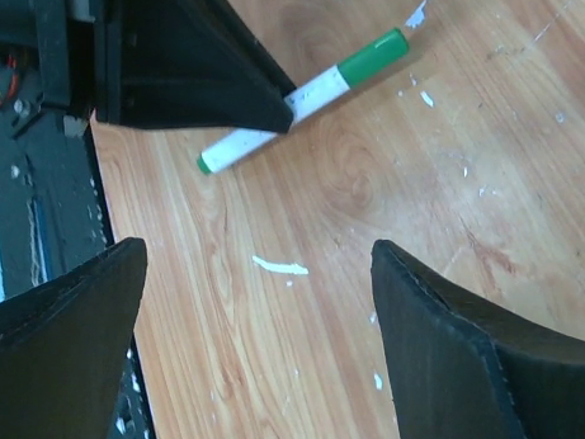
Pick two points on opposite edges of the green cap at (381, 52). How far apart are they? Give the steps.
Physical span ~ 2.9 cm
Edges: (344, 77), (404, 38)
Span in the image = sqrt((404 - 344)**2 + (77 - 38)**2) = 72 px
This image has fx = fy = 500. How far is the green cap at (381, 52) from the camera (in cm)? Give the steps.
Distance from the camera = focal length * physical span / span in the image = 500 * 2.9 / 72 = 20.1 cm
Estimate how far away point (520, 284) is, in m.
0.19
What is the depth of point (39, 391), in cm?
8.4
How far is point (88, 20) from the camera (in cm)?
18.2
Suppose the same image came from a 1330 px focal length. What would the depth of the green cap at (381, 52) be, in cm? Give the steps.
Distance from the camera = focal length * physical span / span in the image = 1330 * 2.9 / 72 = 53.6 cm
